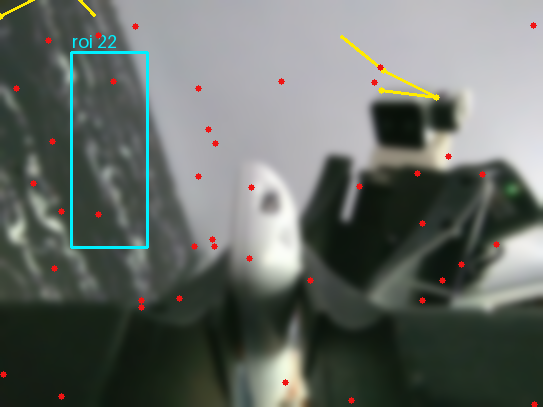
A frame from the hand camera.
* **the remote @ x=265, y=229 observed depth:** 3.5 in
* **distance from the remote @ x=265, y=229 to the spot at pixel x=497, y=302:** 38.5 in
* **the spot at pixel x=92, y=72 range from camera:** 18.9 in
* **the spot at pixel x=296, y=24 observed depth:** 27.6 in
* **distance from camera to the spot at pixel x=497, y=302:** 33.0 in
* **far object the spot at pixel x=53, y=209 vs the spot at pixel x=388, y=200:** the spot at pixel x=53, y=209
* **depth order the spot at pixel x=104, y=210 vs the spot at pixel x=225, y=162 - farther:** the spot at pixel x=225, y=162
